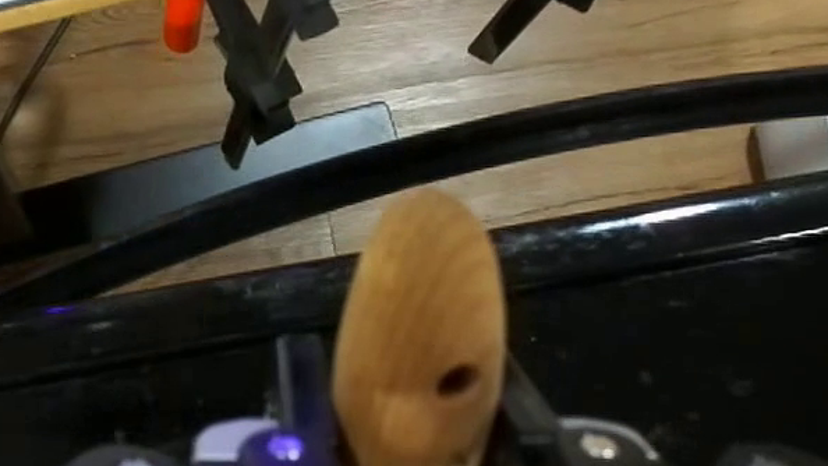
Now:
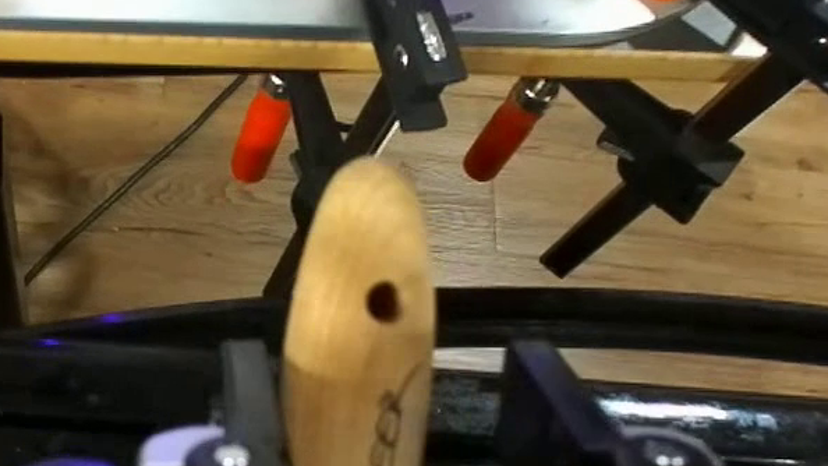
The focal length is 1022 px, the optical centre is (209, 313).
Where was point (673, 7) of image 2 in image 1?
out of view
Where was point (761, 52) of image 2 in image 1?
out of view
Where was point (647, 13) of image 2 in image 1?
out of view
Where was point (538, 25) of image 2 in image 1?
out of view
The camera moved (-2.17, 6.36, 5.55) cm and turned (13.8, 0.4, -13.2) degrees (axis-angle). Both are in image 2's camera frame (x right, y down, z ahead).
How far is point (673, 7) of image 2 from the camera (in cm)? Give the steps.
Same point in image 1: out of view, so can't triangulate
Depth ≈ 39.3 cm
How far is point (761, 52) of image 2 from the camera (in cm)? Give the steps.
Same point in image 1: out of view, so can't triangulate
Depth ≈ 40.2 cm
